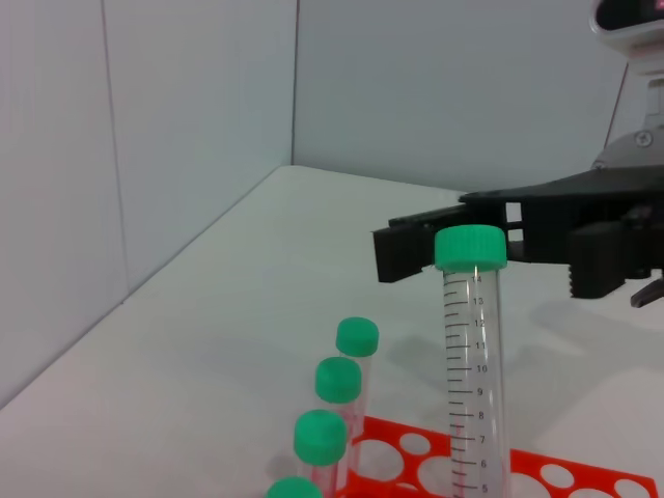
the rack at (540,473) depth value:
32 cm
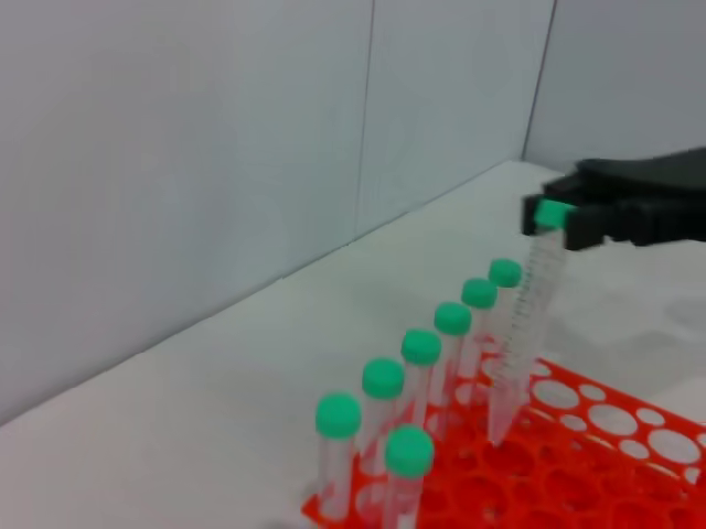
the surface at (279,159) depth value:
56 cm
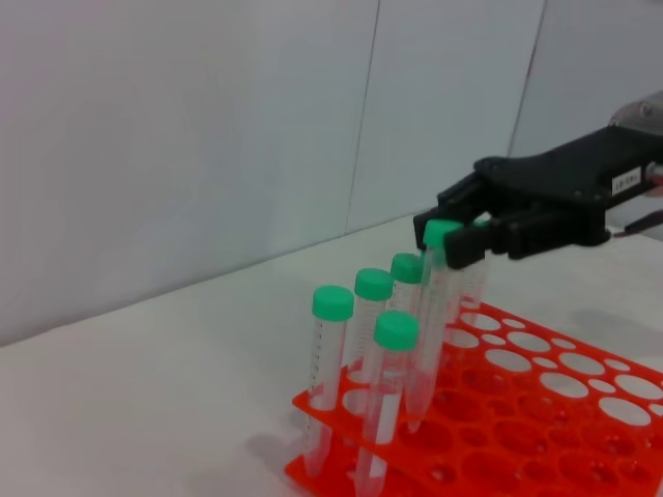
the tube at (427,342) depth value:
33 cm
